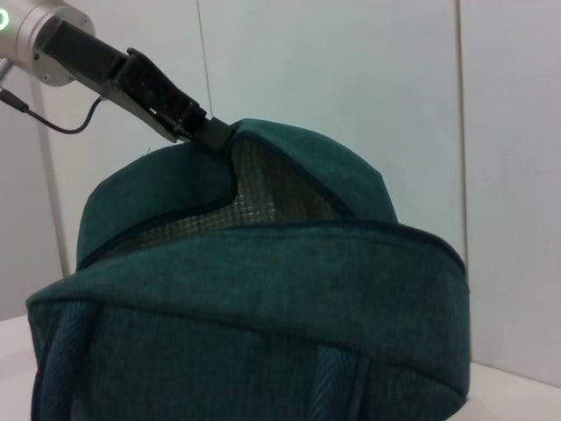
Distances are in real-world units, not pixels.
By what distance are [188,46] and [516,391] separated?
1.760ft

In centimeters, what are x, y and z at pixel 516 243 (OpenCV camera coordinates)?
(17.7, 2.4, 41.3)

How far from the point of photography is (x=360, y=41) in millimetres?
480

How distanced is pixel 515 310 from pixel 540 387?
0.060m

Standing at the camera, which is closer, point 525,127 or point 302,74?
point 525,127

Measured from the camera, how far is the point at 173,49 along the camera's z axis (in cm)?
71.3

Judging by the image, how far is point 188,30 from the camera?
2.221 feet

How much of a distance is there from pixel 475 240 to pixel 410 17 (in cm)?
19.0

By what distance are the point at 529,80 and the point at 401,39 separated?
0.115 metres

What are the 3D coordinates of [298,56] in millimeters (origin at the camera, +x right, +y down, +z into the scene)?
(12, -159, 541)

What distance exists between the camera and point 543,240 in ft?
1.302

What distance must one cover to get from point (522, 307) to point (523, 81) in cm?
17.4

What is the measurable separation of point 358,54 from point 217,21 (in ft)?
0.719

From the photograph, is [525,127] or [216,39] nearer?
[525,127]

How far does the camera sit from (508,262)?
0.422 m

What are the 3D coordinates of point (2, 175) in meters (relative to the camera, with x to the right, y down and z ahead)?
(-0.660, -0.086, 1.244)

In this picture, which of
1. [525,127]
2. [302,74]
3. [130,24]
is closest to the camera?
[525,127]

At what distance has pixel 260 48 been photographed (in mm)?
581

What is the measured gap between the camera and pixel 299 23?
530 millimetres

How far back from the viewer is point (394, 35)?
0.452 m

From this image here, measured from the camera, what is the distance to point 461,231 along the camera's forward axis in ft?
1.462

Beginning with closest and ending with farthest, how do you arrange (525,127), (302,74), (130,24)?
(525,127) → (302,74) → (130,24)
